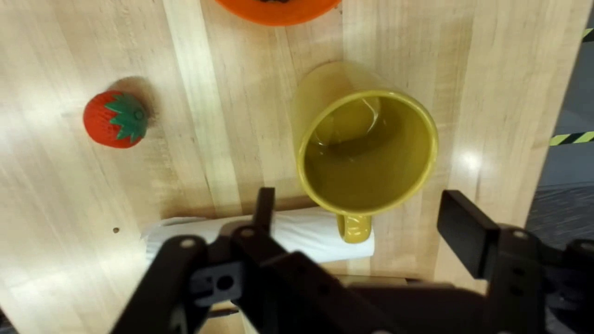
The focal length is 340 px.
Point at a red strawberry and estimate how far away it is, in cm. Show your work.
Pixel: (104, 121)
Edges: (110, 146), (121, 91)
Size in pixels = sqrt((121 - 110)**2 + (146 - 91)**2) = 56 px
Real size ~ 4.3 cm
Depth = focal length * real size / size in pixels = 340 * 4.3 / 56 = 26.1 cm
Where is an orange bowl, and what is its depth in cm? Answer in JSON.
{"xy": [279, 14], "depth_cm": 23.9}
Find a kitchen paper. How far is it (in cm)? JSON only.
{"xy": [307, 236], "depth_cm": 32.2}
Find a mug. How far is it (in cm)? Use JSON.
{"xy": [370, 180], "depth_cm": 26.3}
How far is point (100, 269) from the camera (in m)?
0.371
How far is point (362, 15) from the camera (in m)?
0.273
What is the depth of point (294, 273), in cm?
9.0
